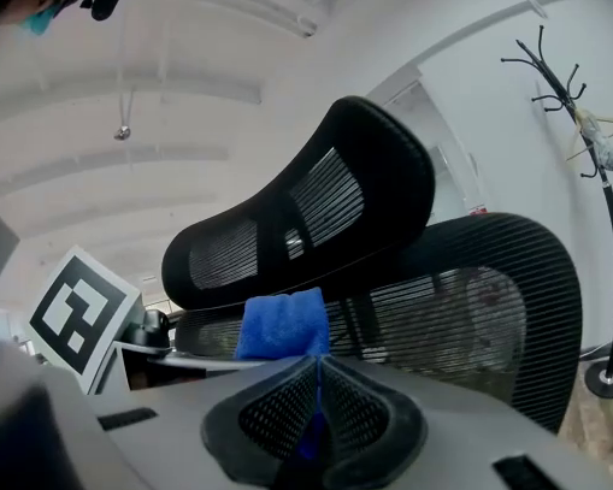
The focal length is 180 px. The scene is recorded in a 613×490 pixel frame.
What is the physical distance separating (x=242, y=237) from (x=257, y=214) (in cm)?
3.7

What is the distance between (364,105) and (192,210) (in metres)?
5.384

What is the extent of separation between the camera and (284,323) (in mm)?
138

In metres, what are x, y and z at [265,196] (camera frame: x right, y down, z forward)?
(-0.049, -0.058, 0.218)

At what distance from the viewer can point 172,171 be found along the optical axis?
3.128 m

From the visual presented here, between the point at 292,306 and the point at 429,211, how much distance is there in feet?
0.405

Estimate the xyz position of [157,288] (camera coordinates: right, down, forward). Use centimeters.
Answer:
(-527.1, 136.1, 536.4)

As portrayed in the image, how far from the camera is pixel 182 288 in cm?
24.9

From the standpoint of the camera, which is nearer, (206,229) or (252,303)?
(252,303)

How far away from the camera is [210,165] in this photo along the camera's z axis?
3.459m

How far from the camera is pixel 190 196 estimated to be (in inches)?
158.74

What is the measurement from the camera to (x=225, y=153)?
132.10 inches

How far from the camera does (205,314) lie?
0.819ft

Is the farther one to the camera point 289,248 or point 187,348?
point 187,348

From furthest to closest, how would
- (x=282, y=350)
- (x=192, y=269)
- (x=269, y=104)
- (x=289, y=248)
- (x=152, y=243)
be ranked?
(x=152, y=243) > (x=269, y=104) > (x=192, y=269) > (x=289, y=248) > (x=282, y=350)

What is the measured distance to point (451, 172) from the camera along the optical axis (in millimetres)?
2296

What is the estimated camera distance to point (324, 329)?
0.138m

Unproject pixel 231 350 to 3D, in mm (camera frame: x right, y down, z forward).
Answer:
(-103, 139, 212)

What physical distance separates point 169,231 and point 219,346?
19.349ft

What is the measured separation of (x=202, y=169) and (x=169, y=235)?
263.3cm

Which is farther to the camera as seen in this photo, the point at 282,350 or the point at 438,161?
the point at 438,161

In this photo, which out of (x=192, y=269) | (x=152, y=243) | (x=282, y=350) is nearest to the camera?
(x=282, y=350)

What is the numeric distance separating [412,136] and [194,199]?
5.058 m
